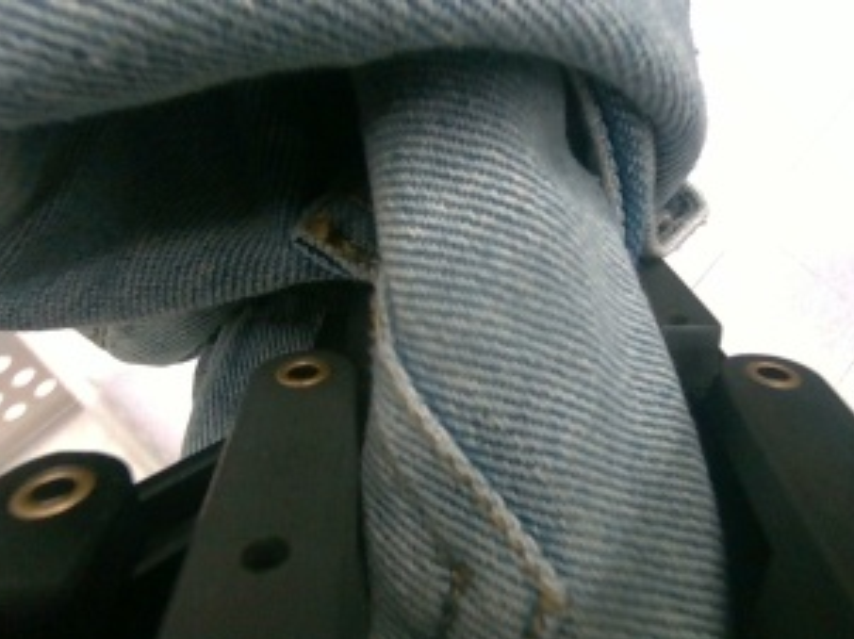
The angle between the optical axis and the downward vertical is 19°.
